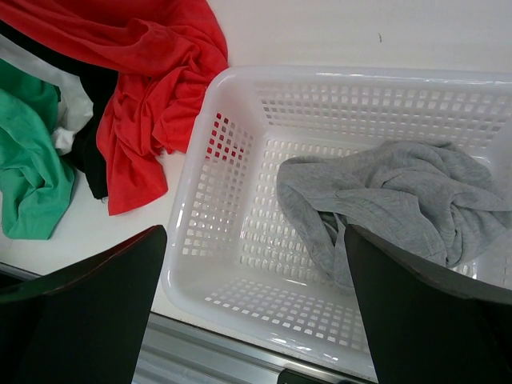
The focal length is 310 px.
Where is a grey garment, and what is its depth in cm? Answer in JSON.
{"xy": [392, 200], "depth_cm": 28.8}
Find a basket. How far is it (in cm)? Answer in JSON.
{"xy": [232, 208], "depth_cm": 39.1}
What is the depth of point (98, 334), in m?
0.089
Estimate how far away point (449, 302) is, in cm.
7.0
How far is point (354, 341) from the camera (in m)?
0.273
